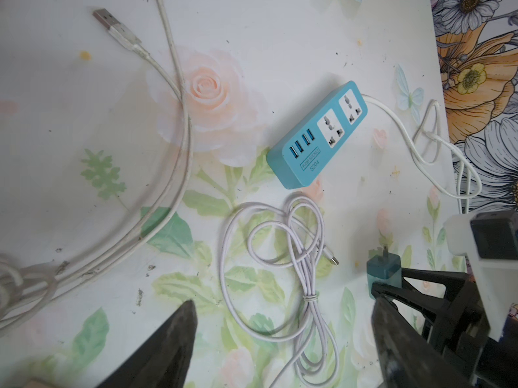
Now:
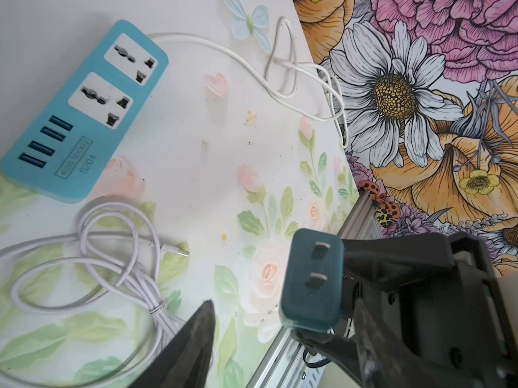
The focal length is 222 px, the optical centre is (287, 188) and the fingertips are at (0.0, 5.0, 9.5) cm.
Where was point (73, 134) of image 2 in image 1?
[313, 143]
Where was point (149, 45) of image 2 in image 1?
[360, 99]
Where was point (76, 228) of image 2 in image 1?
[284, 207]
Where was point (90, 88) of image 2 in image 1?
[328, 118]
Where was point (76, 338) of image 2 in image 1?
[260, 288]
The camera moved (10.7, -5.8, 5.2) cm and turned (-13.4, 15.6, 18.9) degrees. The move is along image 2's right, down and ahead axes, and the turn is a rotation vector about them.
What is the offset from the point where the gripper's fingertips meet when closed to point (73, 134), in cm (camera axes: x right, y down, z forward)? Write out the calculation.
Same point in image 1: (313, 143)
Lens distortion: small
Corrected for the turn = (313, 143) rotated by (13.4, -15.6, -18.9) degrees = (226, 88)
Disparity in x = 226 - 73 = 153 px
Pixels from centre = 226 - 287 = -61 px
Depth = (focal length * move right - pixels from centre * move ahead) / disparity = (222 * 10.7 - (-61) * 5.2) / 153 = (2375.4 - (-317.2)) / 153 = 2692.6 / 153 = 17.6 cm
Right of the camera ≈ -16.9 cm
Down from the camera ≈ -4.0 cm
From the fingertips = (right, down, depth) - fingertips = (-16.9, -4.0, 17.6) - (0.0, 5.0, 9.5) = (-16.9, -9.0, 8.1) cm
Between the fingers? no
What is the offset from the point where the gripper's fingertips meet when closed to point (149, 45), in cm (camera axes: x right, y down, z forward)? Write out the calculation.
Same point in image 1: (360, 99)
Lens distortion: small
Corrected for the turn = (360, 99) rotated by (13.4, -15.6, -18.9) degrees = (259, 25)
Disparity in x = 259 - 149 = 110 px
Pixels from centre = 259 - 287 = -28 px
Depth = (focal length * move right - pixels from centre * move ahead) / disparity = (222 * 10.7 - (-28) * 5.2) / 110 = (2375.4 - (-145.6)) / 110 = 2521 / 110 = 22.9 cm
Right of the camera ≈ -14.2 cm
Down from the camera ≈ -13.8 cm
From the fingertips = (right, down, depth) - fingertips = (-14.2, -13.8, 22.9) - (0.0, 5.0, 9.5) = (-14.2, -18.8, 13.4) cm
Between the fingers? no
